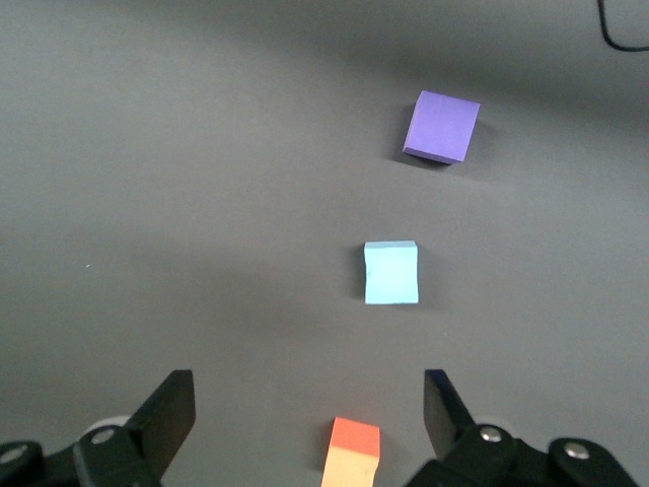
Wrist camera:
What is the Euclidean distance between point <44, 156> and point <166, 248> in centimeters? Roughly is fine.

21

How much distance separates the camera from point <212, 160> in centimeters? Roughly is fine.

49

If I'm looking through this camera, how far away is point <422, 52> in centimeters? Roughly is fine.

45

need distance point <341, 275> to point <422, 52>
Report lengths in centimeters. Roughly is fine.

28

